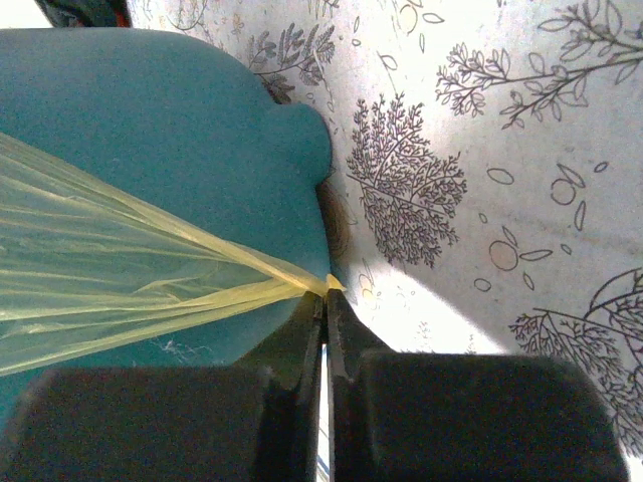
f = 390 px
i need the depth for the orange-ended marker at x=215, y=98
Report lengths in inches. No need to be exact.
The camera can't see the orange-ended marker from here.
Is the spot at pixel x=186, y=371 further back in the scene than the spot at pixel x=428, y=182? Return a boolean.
false
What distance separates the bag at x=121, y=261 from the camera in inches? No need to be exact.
Along the camera's viewing axis, the bag at x=121, y=261 is 4 inches out.
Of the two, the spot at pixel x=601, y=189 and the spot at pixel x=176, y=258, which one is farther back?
Looking at the spot at pixel x=601, y=189 and the spot at pixel x=176, y=258, the one further back is the spot at pixel x=176, y=258.
